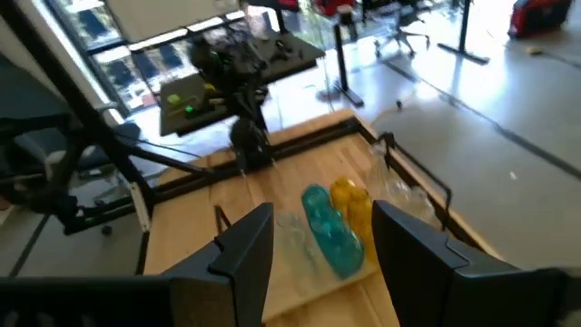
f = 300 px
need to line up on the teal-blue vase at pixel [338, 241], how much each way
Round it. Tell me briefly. Just 6 cm to the right and 24 cm down.
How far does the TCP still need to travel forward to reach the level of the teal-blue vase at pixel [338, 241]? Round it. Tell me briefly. Still 33 cm.
